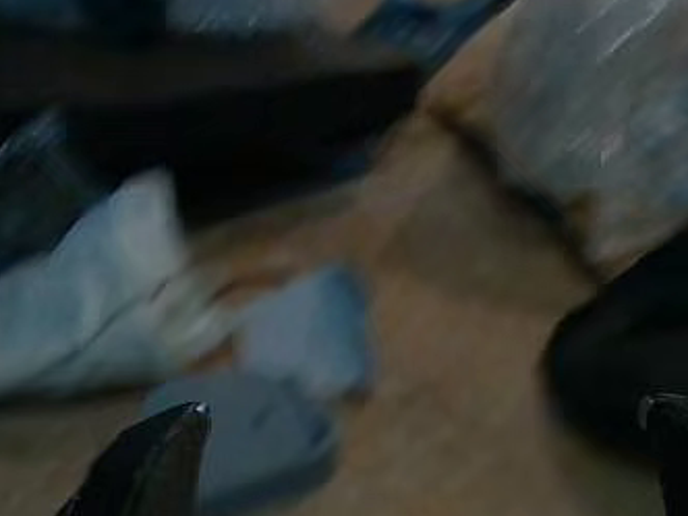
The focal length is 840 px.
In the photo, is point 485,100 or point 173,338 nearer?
point 173,338

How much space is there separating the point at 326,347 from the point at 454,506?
0.05 metres

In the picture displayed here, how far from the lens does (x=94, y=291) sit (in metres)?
0.19

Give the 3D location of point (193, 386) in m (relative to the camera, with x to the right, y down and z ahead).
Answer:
(-0.033, 0.028, 0.185)

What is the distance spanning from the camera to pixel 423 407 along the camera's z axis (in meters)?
0.18

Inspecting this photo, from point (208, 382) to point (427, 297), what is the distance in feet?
0.21

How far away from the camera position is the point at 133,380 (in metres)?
0.19

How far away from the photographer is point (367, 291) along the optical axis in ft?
0.73

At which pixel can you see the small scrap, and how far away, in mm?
(303,338), 195 mm

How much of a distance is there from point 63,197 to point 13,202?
0.01 m

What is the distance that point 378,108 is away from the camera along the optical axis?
0.901ft

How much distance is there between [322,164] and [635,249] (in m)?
0.10

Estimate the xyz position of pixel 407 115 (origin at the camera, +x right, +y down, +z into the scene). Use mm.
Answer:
(21, -48, 288)

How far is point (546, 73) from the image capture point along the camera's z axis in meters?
0.24

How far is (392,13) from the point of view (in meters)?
0.31

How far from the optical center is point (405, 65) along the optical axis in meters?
0.27

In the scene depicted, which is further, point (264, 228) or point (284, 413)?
point (264, 228)
